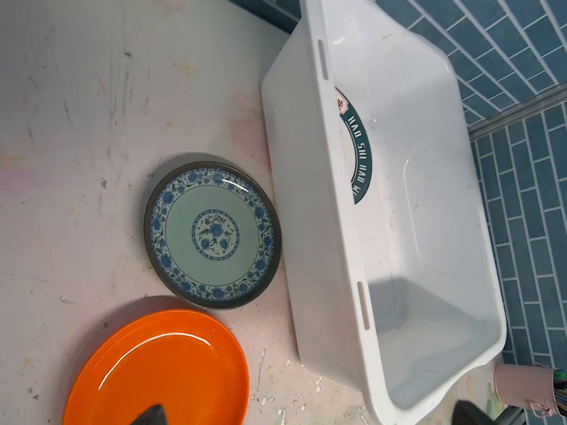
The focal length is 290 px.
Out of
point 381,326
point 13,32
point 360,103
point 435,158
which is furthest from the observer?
point 360,103

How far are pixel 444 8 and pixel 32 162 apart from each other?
0.578 m

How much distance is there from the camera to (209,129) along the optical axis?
1.204 ft

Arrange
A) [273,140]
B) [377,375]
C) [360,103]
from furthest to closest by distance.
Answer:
[360,103] > [273,140] > [377,375]

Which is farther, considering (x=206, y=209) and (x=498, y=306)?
(x=498, y=306)

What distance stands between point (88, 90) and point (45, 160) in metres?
0.076

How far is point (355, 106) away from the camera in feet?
1.703

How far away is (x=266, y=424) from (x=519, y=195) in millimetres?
842

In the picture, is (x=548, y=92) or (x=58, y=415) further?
(x=548, y=92)

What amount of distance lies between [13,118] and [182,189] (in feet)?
0.443

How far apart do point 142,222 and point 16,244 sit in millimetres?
89

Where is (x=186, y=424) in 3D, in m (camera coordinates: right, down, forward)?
(-0.091, 0.190, 0.269)

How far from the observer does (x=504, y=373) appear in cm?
62.5

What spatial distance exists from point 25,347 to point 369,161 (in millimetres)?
445

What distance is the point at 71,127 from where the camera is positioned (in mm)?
290

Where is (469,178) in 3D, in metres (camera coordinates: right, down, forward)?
(0.287, -0.047, 0.433)

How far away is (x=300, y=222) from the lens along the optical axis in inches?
13.12

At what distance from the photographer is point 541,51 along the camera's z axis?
58.6 centimetres

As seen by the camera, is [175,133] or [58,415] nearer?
[58,415]

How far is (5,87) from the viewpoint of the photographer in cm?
27.2

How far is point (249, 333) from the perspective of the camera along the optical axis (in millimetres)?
329

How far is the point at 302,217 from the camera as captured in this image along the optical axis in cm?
32.8

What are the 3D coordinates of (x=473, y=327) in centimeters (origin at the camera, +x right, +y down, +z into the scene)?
(28.5, 16.1, 39.9)
